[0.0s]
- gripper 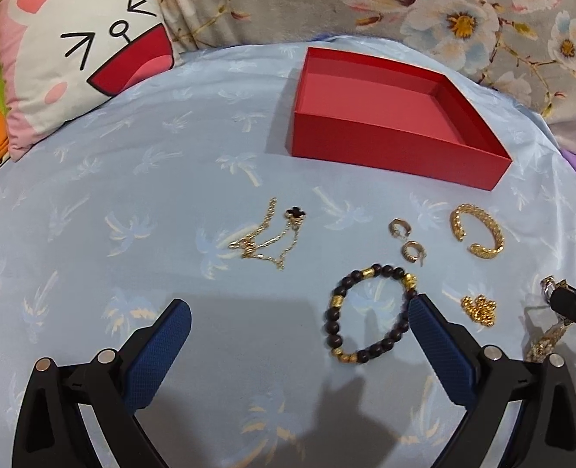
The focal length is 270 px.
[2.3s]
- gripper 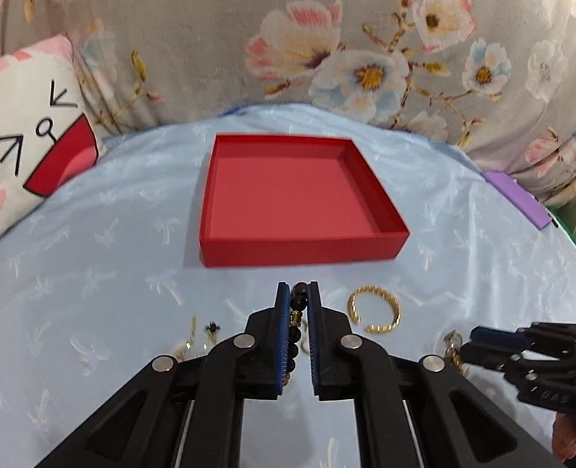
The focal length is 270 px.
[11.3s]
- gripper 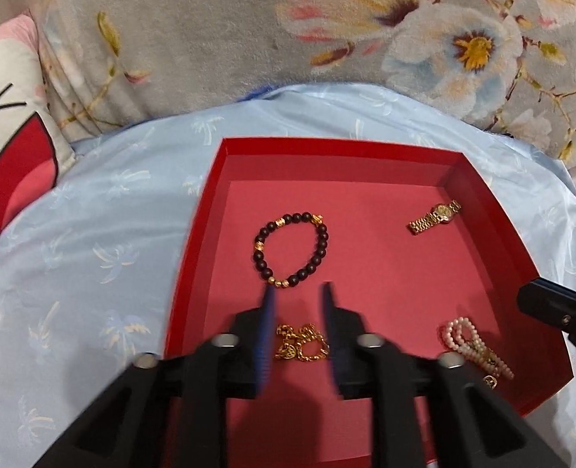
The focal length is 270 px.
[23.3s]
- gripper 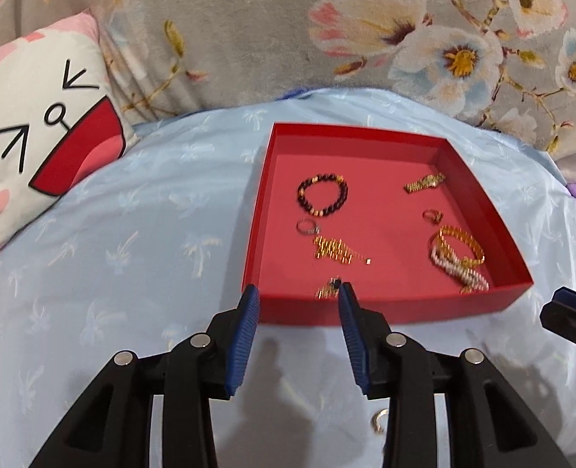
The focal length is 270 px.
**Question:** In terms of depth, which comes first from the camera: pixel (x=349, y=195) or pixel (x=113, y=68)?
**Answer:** pixel (x=349, y=195)

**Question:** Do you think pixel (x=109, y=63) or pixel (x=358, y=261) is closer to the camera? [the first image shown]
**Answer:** pixel (x=358, y=261)

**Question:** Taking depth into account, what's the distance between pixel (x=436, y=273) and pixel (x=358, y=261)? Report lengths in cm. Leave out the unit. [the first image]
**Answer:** 6.2

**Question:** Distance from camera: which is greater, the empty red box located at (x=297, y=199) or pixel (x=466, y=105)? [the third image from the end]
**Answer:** pixel (x=466, y=105)

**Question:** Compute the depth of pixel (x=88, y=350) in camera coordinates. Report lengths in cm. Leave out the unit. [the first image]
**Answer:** 11.9

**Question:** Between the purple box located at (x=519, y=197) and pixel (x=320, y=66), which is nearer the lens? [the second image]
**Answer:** pixel (x=320, y=66)

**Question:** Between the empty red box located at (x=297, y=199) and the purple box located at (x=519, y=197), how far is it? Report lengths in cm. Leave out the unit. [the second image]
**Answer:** 65.4

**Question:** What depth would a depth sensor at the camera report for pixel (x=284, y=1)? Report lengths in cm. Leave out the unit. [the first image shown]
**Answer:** 36.6

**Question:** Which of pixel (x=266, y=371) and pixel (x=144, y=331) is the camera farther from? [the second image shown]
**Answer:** pixel (x=144, y=331)

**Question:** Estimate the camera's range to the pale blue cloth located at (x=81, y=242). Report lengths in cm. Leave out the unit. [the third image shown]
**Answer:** 19.7

